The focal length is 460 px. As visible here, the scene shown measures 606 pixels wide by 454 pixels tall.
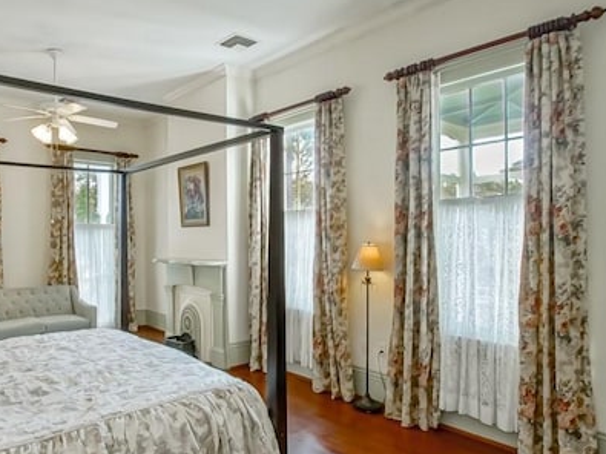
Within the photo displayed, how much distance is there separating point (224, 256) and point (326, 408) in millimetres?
1810

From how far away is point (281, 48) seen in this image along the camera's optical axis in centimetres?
427

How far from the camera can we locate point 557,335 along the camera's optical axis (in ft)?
9.46

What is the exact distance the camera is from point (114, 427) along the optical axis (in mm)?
1631

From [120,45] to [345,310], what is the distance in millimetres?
3068

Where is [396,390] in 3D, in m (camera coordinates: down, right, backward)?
(1.23, 0.68, -3.63)

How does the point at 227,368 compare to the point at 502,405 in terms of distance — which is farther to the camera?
the point at 227,368

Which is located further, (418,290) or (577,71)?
(418,290)

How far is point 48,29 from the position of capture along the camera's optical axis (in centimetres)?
350

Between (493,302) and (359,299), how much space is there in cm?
108

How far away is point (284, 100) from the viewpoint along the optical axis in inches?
180

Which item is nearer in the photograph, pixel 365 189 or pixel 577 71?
pixel 577 71

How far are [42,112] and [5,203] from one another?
2.17 metres

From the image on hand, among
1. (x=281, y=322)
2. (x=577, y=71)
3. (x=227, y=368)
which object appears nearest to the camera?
(x=281, y=322)

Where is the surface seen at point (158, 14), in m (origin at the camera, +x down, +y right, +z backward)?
(-1.64, -1.12, -3.40)

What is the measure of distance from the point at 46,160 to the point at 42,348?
12.1 feet

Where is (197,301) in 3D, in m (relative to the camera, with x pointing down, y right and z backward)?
(0.80, -1.16, -4.88)

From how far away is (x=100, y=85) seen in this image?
4990 mm

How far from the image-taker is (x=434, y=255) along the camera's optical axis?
11.3 ft

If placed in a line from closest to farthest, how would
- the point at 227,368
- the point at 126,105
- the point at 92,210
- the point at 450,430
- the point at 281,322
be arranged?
the point at 126,105 < the point at 281,322 < the point at 450,430 < the point at 227,368 < the point at 92,210

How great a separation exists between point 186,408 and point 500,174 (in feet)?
8.23

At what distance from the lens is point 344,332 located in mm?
3993

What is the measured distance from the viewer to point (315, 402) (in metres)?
3.93
